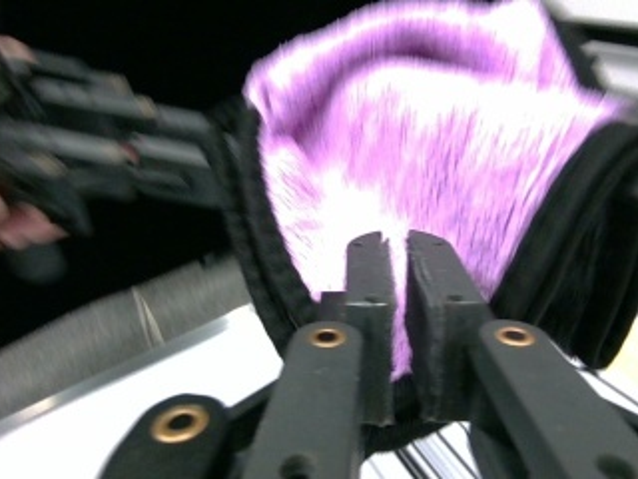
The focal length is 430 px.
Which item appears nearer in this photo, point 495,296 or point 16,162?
point 495,296

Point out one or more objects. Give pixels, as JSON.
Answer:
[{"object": "purple cloth", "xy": [425, 130]}]

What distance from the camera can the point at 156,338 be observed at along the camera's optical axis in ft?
4.34

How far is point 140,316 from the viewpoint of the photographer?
1405 millimetres

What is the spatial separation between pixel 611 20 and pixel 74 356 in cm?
161.1

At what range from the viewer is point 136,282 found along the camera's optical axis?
55.88 inches

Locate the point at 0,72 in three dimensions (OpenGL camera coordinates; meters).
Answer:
(-0.127, 0.067, -0.185)

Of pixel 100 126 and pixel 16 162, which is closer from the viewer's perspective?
pixel 16 162

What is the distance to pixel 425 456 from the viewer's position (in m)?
0.32

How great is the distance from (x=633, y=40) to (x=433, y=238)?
1044 mm

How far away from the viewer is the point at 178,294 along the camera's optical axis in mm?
1469

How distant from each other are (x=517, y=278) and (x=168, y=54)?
1.03m

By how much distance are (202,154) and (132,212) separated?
3.984 ft

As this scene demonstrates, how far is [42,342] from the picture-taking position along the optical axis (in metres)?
1.37

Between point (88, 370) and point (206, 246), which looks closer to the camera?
point (88, 370)

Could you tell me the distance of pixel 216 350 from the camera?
433mm

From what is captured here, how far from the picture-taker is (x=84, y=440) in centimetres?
37.7

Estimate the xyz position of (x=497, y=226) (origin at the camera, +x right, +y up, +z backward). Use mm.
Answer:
(51, 4, -120)
